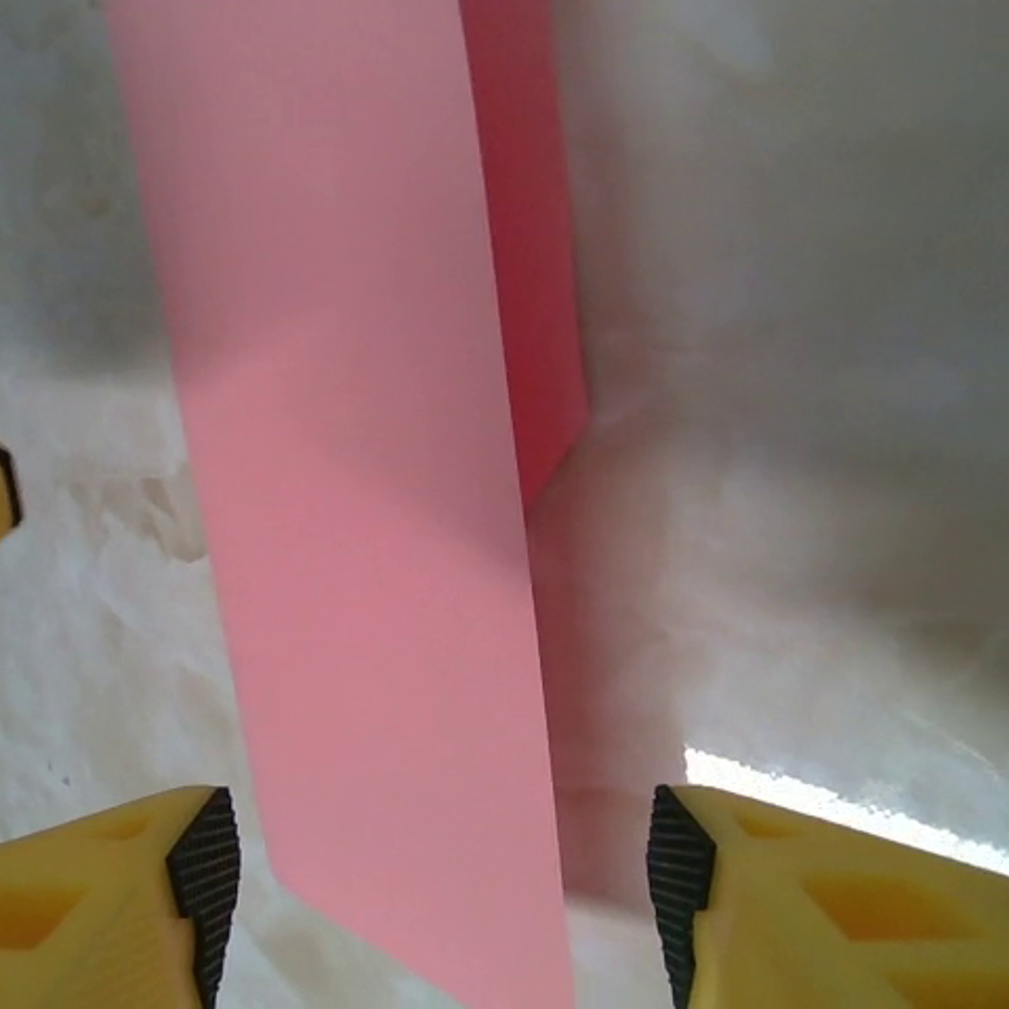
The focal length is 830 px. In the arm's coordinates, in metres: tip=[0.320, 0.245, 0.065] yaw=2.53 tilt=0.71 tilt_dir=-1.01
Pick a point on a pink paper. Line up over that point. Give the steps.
Pink paper: at (305, 131)
Going straight down, the gripper lands at: (645, 680)
Gap right in the image ~ -0.066 m
Gap up in the image ~ 0.092 m
Image right, in the arm's axes = (cos(yaw), sin(yaw)) = (cos(2.53), sin(2.53)) = (-0.819, 0.574)
Image up, in the arm's axes = (-sin(yaw), cos(yaw)) = (-0.574, -0.819)
Move = gap right * image right + gap up * image up = -0.066 * (-0.819, 0.574) + 0.092 * (-0.574, -0.819) = (0.001, -0.113) m
Goal = tip + move = (0.320, 0.245) + (0.001, -0.113) = (0.321, 0.132) m
Distance to move = sqrt(0.001**2 + (-0.113)**2) = 0.113 m
Lined up before the move (within 0.02 m)? 0.113 >= 0.02, so no
